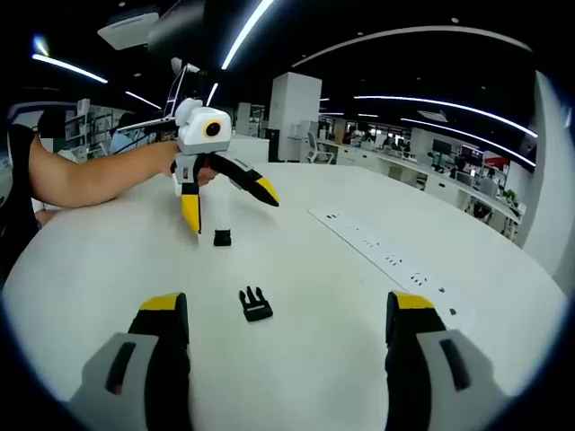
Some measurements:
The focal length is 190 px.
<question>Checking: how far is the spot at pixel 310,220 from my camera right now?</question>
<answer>The camera sees the spot at pixel 310,220 at a depth of 11 inches.</answer>
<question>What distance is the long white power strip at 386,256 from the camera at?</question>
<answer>The distance between the camera and the long white power strip at 386,256 comes out to 8 inches.</answer>
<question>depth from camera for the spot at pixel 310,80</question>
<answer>Along the camera's viewing axis, the spot at pixel 310,80 is 159 inches out.</answer>
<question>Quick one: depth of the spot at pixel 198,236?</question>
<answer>The estimated depth of the spot at pixel 198,236 from the camera is 9 inches.</answer>
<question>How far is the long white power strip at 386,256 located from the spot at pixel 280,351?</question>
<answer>The distance of the long white power strip at 386,256 from the spot at pixel 280,351 is about 7 inches.</answer>
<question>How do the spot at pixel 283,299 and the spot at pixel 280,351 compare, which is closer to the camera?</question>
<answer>In this photo, of the spot at pixel 283,299 and the spot at pixel 280,351, the one closer to the camera is the spot at pixel 280,351.</answer>
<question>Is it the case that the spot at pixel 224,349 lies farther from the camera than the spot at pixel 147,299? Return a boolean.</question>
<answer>false</answer>
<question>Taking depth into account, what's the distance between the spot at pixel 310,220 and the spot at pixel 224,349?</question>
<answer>The spot at pixel 310,220 and the spot at pixel 224,349 sit about 9 inches from each other.</answer>
